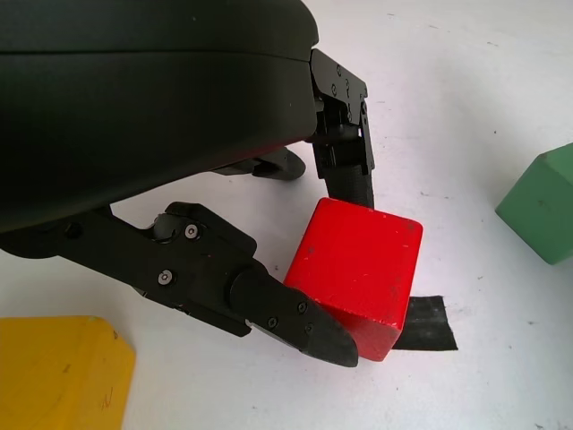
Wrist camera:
How far does the spot at pixel column 295, row 240 lie from the point of view of this shot?
A) 318 millimetres
B) 219 millimetres
C) 460 millimetres
D) 152 millimetres
B
